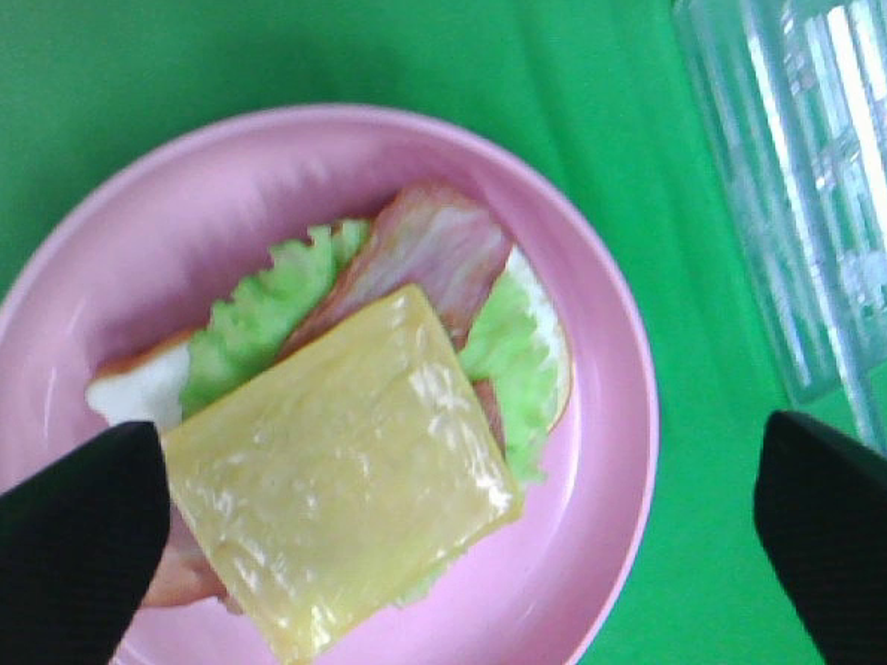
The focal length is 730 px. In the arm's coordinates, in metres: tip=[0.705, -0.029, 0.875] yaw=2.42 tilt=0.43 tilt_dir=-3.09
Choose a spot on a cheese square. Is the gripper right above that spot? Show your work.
Cheese square: at (348, 471)
Spot straight below the gripper: (346, 356)
Gap right in the picture ~ 0.001 m
Gap up in the picture ~ -0.035 m
Picture right, in the arm's axes = (cos(yaw), sin(yaw)) = (cos(2.42), sin(2.42)) = (-0.751, 0.661)
Picture up, in the arm's axes = (-sin(yaw), cos(yaw)) = (-0.661, -0.751)
Move = gap right * picture right + gap up * picture up = 0.001 * (-0.751, 0.661) + (-0.035) * (-0.661, -0.751) = (0.022, 0.027) m
Target = tip + move = (0.705, -0.029) + (0.022, 0.027) = (0.727, -0.002) m
Distance to move = sqrt(0.022**2 + 0.027**2) = 0.035 m
Lined up (within 0.02 m)? 0.035 >= 0.02, so no
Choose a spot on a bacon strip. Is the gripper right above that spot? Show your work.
Bacon strip: at (437, 240)
Spot straight below the gripper: (346, 356)
Gap right in the picture ~ 0.027 m
Gap up in the picture ~ 0.034 m
Picture right, in the arm's axes = (cos(yaw), sin(yaw)) = (cos(2.42), sin(2.42)) = (-0.751, 0.661)
Picture up, in the arm's axes = (-sin(yaw), cos(yaw)) = (-0.661, -0.751)
Move = gap right * picture right + gap up * picture up = 0.027 * (-0.751, 0.661) + 0.034 * (-0.661, -0.751) = (-0.043, -0.008) m
Target = tip + move = (0.705, -0.029) + (-0.043, -0.008) = (0.662, -0.037) m
Distance to move = sqrt((-0.043)**2 + (-0.008)**2) = 0.044 m
Lined up (within 0.02 m)? 0.044 >= 0.02, so no
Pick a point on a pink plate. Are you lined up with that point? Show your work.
Pink plate: at (161, 240)
Spot straight below the gripper: (346, 356)
Gap right in the picture ~ -0.052 m
Gap up in the picture ~ 0.033 m
Picture right, in the arm's axes = (cos(yaw), sin(yaw)) = (cos(2.42), sin(2.42)) = (-0.751, 0.661)
Picture up, in the arm's axes = (-sin(yaw), cos(yaw)) = (-0.661, -0.751)
Move = gap right * picture right + gap up * picture up = -0.052 * (-0.751, 0.661) + 0.033 * (-0.661, -0.751) = (0.017, -0.059) m
Target = tip + move = (0.705, -0.029) + (0.017, -0.059) = (0.722, -0.088) m
Distance to move = sqrt(0.017**2 + (-0.059)**2) = 0.061 m
Lined up (within 0.02 m)? 0.061 >= 0.02, so no
